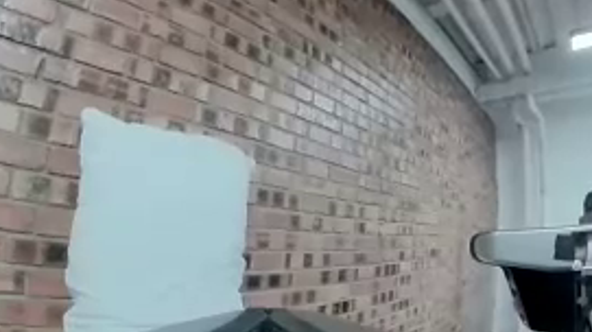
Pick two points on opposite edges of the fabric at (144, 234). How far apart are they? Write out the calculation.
Real size ~ 29.8 cm
Edges: (73, 229), (243, 241)
Size in pixels = sqrt((243 - 73)**2 + (241 - 229)**2) = 170 px
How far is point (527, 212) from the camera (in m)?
2.590
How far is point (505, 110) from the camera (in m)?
3.011
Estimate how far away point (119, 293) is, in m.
0.442
